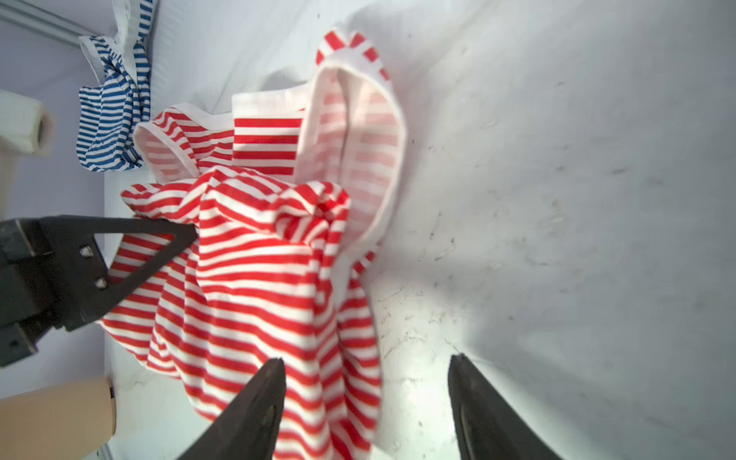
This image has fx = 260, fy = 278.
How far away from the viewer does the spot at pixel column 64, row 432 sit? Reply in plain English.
From the look of it, the spot at pixel column 64, row 432 is 40.3 cm from the camera.
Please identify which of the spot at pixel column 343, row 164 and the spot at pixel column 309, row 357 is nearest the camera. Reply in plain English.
Comparing the spot at pixel column 343, row 164 with the spot at pixel column 309, row 357, the nearer to the camera is the spot at pixel column 309, row 357.
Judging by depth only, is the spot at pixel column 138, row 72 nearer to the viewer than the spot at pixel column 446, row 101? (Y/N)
N
